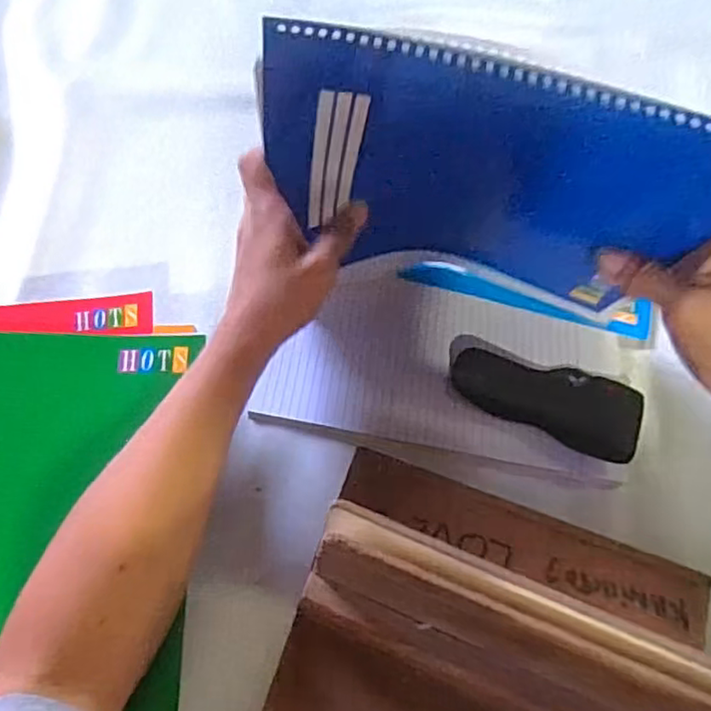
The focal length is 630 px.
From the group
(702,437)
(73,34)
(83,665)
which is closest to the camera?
(83,665)

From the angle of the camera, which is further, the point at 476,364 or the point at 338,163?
the point at 476,364

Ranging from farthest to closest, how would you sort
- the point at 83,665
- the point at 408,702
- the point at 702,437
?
the point at 702,437 > the point at 408,702 > the point at 83,665

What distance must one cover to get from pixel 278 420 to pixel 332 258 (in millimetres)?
122

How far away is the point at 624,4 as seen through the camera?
683 millimetres

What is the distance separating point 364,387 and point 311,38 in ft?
0.74

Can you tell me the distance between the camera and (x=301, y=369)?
44.8cm

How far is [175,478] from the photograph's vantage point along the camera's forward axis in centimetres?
30.5

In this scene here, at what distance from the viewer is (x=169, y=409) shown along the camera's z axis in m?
0.32

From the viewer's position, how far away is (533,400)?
1.491ft

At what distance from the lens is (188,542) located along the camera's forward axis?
307 mm

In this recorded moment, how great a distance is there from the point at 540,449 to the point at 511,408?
0.105 ft

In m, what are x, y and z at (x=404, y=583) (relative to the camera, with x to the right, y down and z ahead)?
(0.020, 0.100, 0.280)

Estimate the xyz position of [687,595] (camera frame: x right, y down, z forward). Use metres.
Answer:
(0.180, 0.136, 0.389)

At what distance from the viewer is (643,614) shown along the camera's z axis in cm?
38.0

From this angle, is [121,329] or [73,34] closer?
[121,329]

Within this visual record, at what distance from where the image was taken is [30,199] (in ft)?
1.61

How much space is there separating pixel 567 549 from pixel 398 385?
0.14m

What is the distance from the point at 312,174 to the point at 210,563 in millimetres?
246

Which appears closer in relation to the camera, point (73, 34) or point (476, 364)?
point (476, 364)

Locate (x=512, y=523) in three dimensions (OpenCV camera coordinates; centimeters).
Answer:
(9.0, 10.3, 40.2)

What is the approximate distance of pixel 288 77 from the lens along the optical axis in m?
0.32

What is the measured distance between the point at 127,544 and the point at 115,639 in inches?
1.66
